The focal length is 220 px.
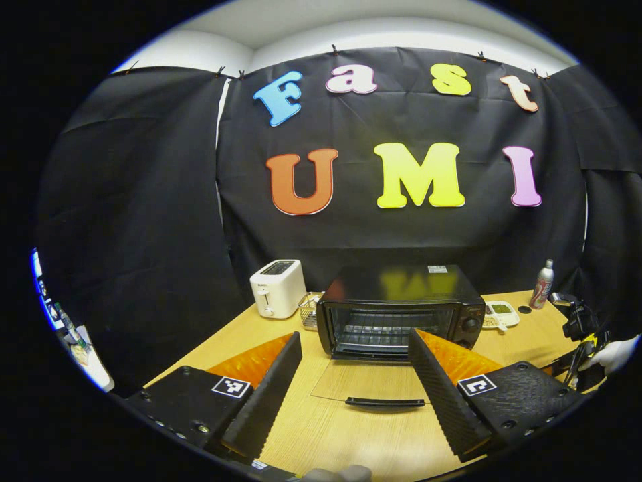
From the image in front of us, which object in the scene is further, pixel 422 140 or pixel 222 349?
pixel 422 140

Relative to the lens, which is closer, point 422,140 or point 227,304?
point 422,140

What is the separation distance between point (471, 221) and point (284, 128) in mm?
862

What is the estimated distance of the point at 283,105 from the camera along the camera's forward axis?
0.765 m

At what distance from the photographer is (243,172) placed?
83.1cm

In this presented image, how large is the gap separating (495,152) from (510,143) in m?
0.106

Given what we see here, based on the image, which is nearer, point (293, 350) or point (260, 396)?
point (260, 396)

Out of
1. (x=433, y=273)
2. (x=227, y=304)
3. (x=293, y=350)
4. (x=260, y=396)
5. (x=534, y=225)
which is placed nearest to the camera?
(x=260, y=396)

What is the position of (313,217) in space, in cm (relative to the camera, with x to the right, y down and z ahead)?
(-3.1, -10.3, 81.4)

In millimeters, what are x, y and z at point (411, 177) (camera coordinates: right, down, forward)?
(318, -263, 687)

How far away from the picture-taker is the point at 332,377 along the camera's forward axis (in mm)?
363

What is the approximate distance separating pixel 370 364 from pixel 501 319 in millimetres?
381

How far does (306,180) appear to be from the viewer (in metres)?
0.802

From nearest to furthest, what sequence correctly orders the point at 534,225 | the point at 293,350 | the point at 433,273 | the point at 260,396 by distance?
the point at 260,396 → the point at 293,350 → the point at 433,273 → the point at 534,225

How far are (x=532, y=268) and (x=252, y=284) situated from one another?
1066 millimetres

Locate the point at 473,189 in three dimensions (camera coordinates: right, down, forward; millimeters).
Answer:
(546, -225, 614)

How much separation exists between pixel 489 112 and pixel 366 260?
0.888 m

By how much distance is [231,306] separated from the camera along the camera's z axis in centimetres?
88.9

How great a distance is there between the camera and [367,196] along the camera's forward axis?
29.30 inches

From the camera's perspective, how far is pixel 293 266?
0.677 m

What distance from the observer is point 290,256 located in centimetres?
85.8

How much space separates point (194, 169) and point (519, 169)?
1290 mm

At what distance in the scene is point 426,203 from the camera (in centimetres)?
68.0
